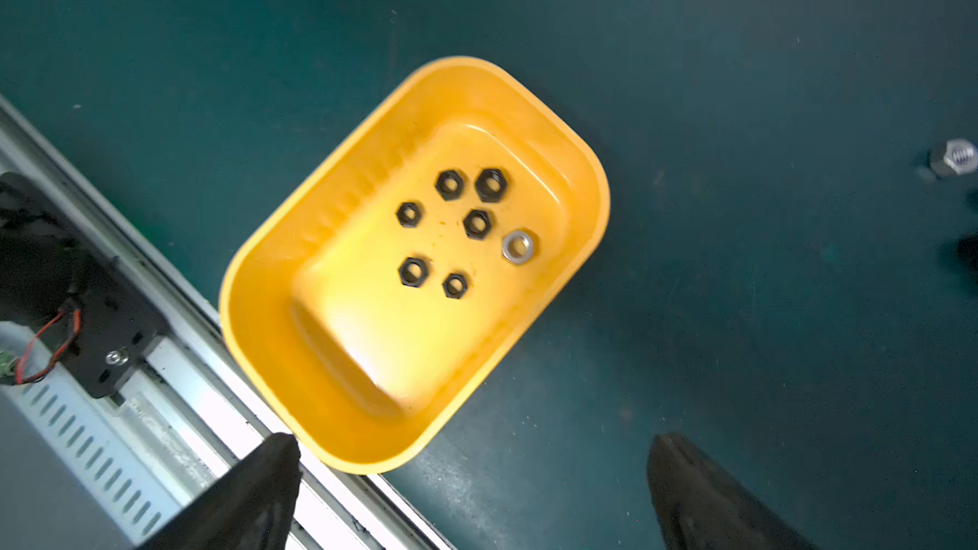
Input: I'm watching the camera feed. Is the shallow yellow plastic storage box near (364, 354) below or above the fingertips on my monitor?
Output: Above
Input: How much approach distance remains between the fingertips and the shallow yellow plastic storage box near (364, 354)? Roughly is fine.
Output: Approx. 16cm
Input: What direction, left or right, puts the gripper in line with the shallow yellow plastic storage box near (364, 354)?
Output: Left
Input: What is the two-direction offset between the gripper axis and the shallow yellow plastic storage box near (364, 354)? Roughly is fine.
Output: Left: 8cm and down: 11cm
